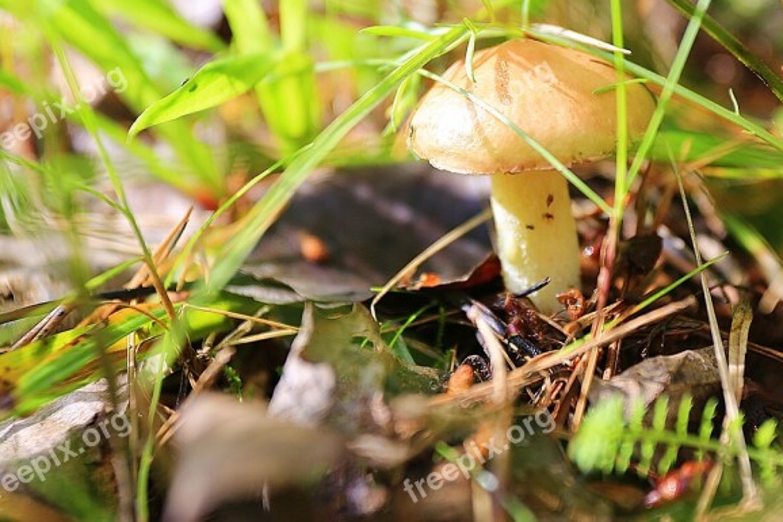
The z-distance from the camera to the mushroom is 8 in.
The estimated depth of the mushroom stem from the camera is 9 in.
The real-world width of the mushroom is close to 2 in.
